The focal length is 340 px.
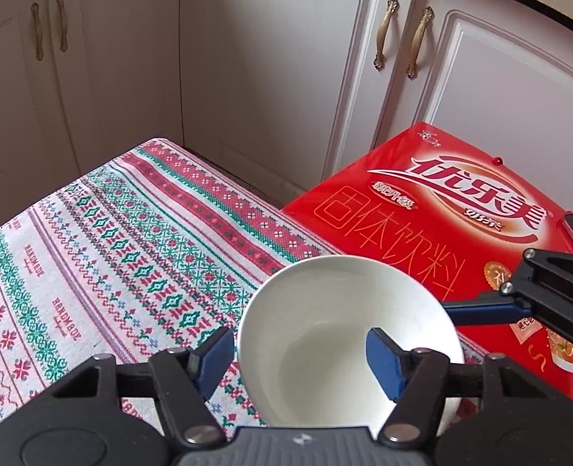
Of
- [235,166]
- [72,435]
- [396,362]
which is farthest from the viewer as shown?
[235,166]

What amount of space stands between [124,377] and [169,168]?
257mm

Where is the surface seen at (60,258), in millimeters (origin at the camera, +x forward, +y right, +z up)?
(225, -178, -17)

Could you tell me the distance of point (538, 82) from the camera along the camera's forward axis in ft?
1.30

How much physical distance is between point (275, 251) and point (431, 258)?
0.14 metres

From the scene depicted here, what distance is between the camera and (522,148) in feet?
1.55

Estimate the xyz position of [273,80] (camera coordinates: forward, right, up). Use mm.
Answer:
(731, -33, 351)

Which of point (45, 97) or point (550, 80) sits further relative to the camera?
point (45, 97)

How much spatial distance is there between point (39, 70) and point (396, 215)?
31.39 inches

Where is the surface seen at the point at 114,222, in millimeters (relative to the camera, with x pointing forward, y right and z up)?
(258, -143, 11)

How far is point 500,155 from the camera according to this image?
0.51m

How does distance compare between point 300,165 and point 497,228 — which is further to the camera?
point 300,165

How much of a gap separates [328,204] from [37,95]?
74.2 centimetres

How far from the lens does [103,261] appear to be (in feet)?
0.74

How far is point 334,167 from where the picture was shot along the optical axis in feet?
2.49

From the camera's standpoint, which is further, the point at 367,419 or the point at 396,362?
the point at 367,419

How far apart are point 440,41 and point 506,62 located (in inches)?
4.65

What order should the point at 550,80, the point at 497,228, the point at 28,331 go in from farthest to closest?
the point at 550,80
the point at 497,228
the point at 28,331

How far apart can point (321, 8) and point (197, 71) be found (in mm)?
446

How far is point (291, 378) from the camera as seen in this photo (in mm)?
158

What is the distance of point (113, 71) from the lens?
0.73m

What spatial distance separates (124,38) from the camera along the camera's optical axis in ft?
2.29

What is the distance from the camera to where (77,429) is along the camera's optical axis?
0.172 ft
